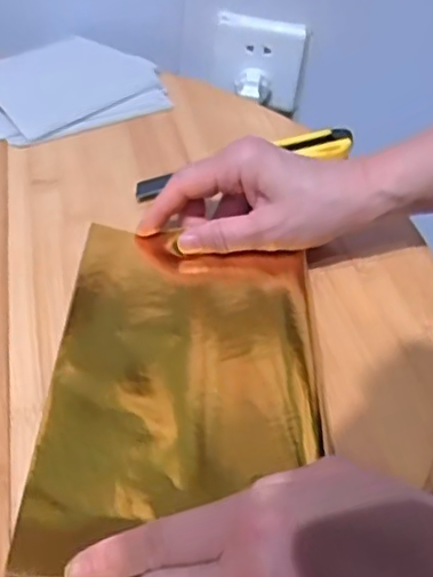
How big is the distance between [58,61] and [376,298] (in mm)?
379

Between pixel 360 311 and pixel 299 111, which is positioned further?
pixel 299 111

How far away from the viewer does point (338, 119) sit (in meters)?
0.691

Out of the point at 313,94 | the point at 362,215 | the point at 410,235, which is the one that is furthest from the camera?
the point at 313,94

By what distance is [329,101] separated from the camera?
2.217ft

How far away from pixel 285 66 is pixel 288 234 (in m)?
0.293

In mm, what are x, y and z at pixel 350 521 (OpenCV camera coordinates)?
(48, 83, 250)

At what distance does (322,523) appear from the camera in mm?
249

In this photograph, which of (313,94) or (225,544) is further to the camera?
(313,94)

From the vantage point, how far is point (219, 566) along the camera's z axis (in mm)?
252

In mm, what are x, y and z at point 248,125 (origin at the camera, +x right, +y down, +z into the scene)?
(29, -150, 611)

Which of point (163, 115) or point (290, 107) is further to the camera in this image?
point (290, 107)

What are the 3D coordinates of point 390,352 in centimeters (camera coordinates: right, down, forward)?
(10.4, 3.8, 41.1)

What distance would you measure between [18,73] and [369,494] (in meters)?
0.498

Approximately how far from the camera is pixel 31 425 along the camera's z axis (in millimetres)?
348

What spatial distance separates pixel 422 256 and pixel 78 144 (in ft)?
0.924

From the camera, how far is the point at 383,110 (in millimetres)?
694

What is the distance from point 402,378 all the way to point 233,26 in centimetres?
39.5

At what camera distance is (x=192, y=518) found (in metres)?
0.270

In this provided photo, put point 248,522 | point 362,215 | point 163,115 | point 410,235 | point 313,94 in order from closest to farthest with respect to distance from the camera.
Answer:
point 248,522 → point 362,215 → point 410,235 → point 163,115 → point 313,94

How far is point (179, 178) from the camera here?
43.2 cm

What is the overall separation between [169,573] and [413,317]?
24.3 cm

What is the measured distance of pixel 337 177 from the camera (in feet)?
1.387
